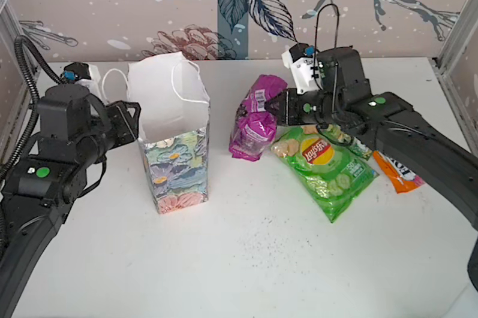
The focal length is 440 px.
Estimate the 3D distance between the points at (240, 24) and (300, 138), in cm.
37.5
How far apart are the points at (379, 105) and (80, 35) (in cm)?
85.4
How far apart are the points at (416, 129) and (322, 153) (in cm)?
39.6
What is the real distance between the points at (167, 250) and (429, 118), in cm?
73.2
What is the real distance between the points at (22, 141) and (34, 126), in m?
0.024
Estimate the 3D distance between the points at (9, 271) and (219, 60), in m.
0.890
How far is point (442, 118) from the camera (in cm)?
112.2
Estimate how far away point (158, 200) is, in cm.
91.6
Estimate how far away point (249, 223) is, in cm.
92.9
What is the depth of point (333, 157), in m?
0.962
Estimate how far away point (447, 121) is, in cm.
112.1
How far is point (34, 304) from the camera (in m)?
0.911
